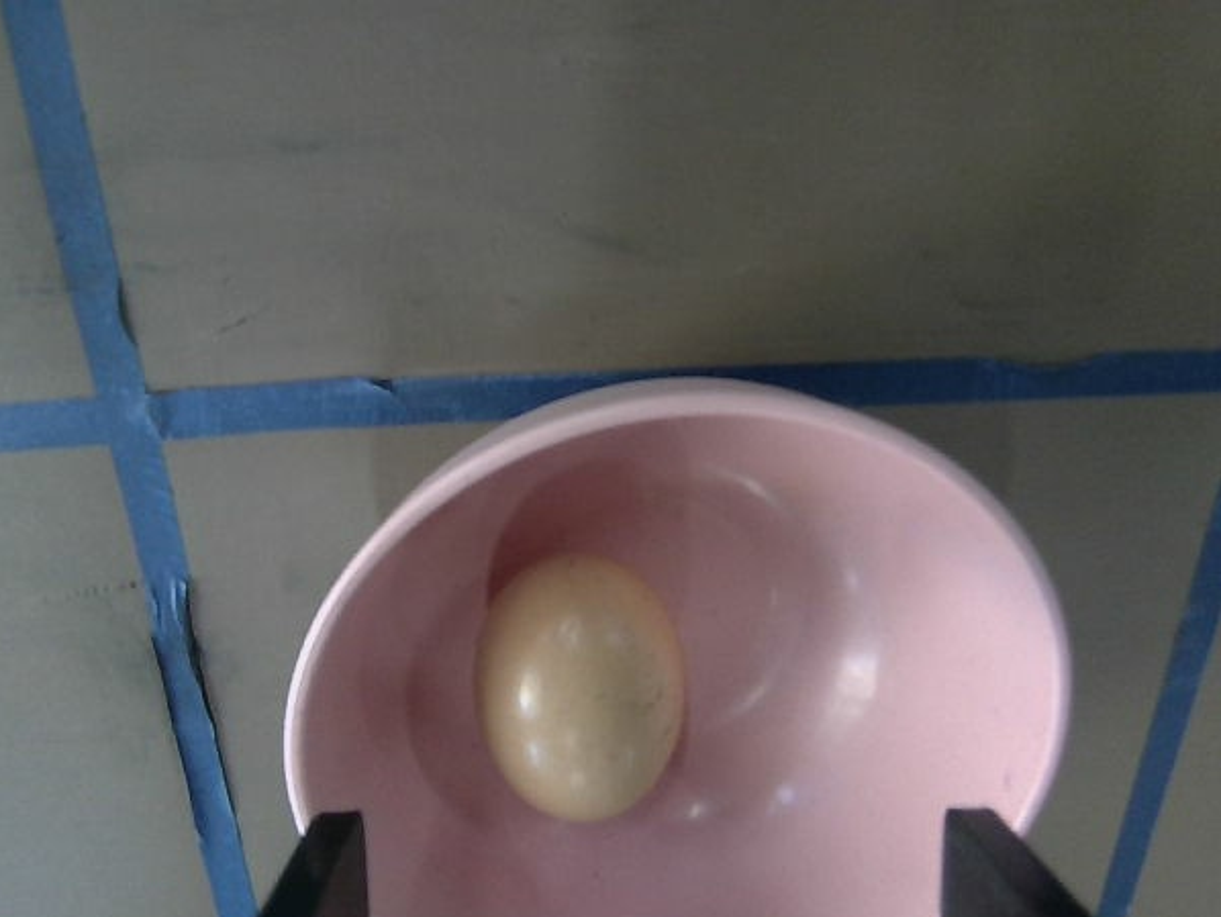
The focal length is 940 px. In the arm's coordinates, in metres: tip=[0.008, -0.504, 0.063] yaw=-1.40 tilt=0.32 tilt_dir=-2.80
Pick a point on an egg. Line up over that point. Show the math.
Egg: pixel (580, 658)
Spot straight below the gripper: (632, 743)
Error right in the image ≈ -0.009 m
Error up in the image ≈ 0.017 m
Image right, in the arm's axes = (cos(yaw), sin(yaw)) = (cos(-1.40), sin(-1.40)) = (0.170, -0.985)
Image up, in the arm's axes = (-sin(yaw), cos(yaw)) = (0.985, 0.170)
Move = error right × image right + error up × image up = -0.009 × (0.170, -0.985) + 0.017 × (0.985, 0.170) = (0.015, 0.012) m
New position = tip + move = (0.008, -0.504) + (0.015, 0.012) = (0.023, -0.492) m
Distance to move = √(0.015² + 0.012²) = 0.019 m
Lined up already (within 0.02 m)? 0.019 < 0.02, so yes
